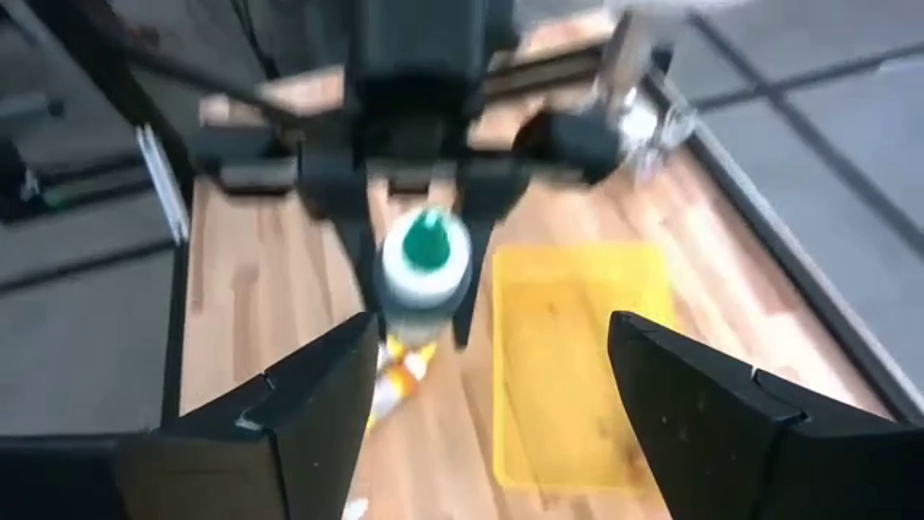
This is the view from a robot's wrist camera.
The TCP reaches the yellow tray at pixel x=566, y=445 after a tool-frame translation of 9.9 cm right, 29.3 cm down and 28.3 cm forward.
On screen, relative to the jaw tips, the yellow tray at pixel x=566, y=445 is lower.
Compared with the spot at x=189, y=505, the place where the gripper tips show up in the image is higher.
